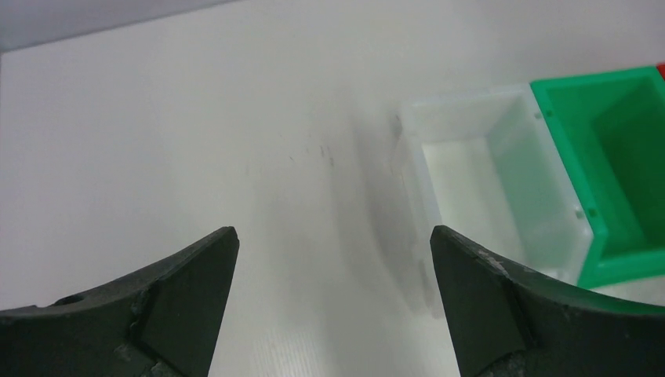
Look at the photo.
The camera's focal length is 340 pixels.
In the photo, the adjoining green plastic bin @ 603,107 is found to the right of the gripper.
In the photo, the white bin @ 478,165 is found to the right of the gripper.
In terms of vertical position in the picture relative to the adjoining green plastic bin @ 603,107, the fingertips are further down.
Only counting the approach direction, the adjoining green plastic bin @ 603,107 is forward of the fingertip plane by 19.9 cm.
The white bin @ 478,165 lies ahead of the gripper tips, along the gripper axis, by 16.3 cm.
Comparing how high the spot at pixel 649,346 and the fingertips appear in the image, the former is lower.
